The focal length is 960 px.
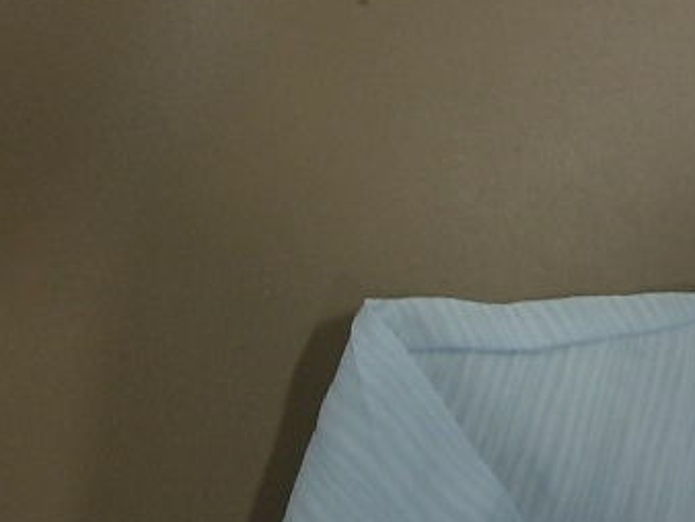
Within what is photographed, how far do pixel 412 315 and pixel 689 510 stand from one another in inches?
4.50

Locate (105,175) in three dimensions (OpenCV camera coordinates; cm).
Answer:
(-6.6, -2.4, 27.0)

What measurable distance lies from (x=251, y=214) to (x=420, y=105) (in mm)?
68

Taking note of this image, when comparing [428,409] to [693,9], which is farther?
[693,9]

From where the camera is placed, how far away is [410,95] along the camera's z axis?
0.308 m

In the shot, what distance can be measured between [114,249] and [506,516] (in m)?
0.131

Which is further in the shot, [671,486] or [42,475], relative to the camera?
[671,486]

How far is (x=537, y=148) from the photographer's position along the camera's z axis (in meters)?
0.320

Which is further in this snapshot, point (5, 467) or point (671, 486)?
point (671, 486)

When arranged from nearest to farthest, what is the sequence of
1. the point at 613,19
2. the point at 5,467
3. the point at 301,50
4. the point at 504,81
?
the point at 5,467 → the point at 301,50 → the point at 504,81 → the point at 613,19

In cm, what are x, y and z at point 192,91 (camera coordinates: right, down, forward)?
(-4.5, -5.0, 28.4)

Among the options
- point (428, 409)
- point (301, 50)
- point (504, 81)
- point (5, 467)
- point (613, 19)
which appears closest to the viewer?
point (5, 467)

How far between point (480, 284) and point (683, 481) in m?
0.095

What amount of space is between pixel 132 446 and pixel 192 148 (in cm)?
8.3

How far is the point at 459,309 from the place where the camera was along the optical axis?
0.973ft

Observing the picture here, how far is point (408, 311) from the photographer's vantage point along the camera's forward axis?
29.0 cm

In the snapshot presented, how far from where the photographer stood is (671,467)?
310 millimetres

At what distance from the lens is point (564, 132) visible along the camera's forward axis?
0.325 metres

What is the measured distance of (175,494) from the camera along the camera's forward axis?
0.258m

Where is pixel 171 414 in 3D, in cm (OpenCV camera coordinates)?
(-4.6, 4.0, 26.3)

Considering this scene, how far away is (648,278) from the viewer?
0.324 m

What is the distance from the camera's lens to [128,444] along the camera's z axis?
0.844 ft

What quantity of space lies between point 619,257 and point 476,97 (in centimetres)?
7.4
